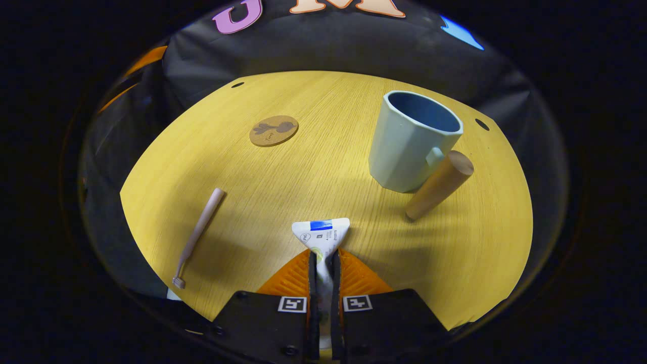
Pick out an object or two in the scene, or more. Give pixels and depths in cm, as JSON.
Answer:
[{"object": "wooden handle", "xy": [438, 185], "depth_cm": 9.9}, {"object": "white toothpaste tube", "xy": [322, 234], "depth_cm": 13.8}, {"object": "round cork coaster", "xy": [273, 130], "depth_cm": 26.0}, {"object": "pink toothbrush", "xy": [198, 230], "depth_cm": 16.1}, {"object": "yellow wooden desktop", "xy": [323, 172], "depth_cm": 21.2}, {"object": "pale blue cup", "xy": [409, 141], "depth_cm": 11.9}]

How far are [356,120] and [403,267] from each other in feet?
0.896

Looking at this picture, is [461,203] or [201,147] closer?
[461,203]

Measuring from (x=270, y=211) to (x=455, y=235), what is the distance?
0.784 feet

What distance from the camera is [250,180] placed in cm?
21.0

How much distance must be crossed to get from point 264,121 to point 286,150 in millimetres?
112

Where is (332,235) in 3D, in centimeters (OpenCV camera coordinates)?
(0.7, 4.9, 13.7)

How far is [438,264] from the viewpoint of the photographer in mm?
133

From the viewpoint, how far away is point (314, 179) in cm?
20.6

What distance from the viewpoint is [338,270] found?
10.0 cm

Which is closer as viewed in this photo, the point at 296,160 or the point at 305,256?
the point at 305,256

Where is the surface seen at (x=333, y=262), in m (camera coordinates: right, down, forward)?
(0.007, 0.068, 0.115)

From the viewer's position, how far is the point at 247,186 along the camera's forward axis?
20.4 centimetres

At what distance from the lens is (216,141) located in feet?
0.868

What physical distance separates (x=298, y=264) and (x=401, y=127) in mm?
149

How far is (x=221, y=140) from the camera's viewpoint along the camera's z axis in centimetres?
26.4

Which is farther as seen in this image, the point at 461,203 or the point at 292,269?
the point at 461,203

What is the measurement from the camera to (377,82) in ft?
1.282
